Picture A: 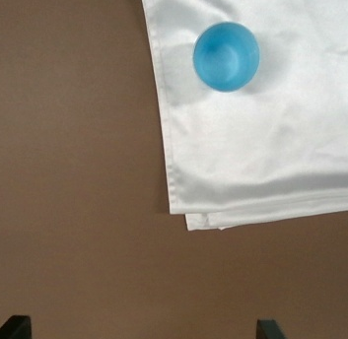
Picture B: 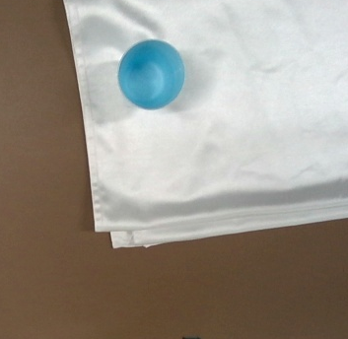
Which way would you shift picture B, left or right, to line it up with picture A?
right
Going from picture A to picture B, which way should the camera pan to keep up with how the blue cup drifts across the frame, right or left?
left
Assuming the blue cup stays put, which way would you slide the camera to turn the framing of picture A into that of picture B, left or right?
right
